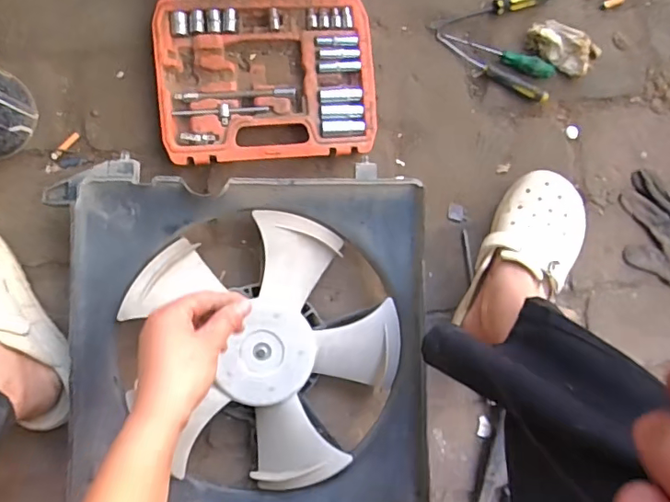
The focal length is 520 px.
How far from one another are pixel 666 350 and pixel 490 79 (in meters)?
0.434

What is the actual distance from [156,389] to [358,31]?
46.7 cm

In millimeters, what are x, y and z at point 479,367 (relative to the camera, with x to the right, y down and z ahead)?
(112, 90, 401)

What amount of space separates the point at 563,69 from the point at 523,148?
0.112 meters

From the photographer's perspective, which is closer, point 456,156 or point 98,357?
point 98,357

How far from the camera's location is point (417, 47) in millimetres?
663

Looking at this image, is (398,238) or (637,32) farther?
(637,32)

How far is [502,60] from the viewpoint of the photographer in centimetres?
66.0

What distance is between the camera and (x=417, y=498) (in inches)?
22.43

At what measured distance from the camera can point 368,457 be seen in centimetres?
58.7

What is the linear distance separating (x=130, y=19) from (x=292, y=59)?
195 millimetres

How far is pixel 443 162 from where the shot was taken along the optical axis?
66.3cm

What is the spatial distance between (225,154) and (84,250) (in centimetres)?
18.4

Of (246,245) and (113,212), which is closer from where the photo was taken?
(113,212)

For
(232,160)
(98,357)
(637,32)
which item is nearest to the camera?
(98,357)

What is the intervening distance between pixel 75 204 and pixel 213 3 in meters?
0.282

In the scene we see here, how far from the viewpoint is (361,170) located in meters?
0.584

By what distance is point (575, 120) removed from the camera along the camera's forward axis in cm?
67.9

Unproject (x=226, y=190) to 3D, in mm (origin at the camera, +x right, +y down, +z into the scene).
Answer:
(-116, -65, 571)

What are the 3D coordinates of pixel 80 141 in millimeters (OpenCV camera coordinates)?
(-300, -130, 630)

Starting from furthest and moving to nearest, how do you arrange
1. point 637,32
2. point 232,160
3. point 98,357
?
point 637,32, point 232,160, point 98,357

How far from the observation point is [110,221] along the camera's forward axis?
0.570m

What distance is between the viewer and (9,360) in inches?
21.22
